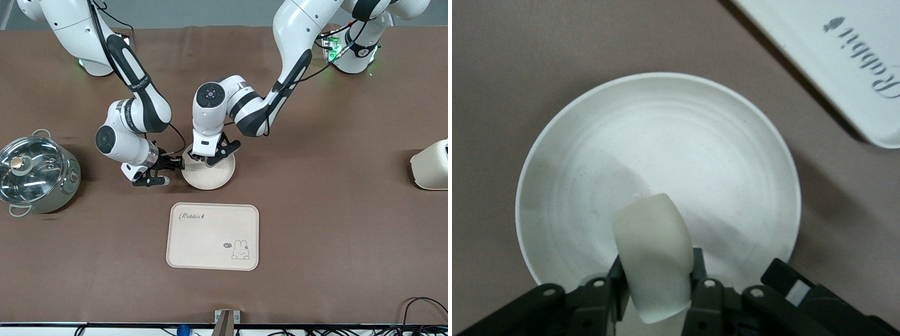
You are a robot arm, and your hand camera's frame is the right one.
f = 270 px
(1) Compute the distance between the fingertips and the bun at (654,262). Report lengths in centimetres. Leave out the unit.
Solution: 3.9
